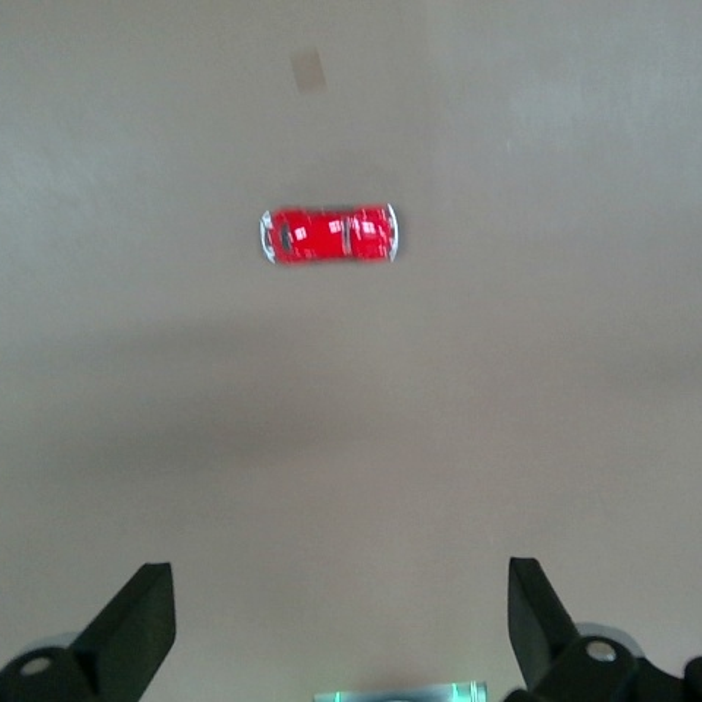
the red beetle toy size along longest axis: 11.9 centimeters
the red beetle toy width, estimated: 4.1 centimeters
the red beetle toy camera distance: 48.9 centimeters
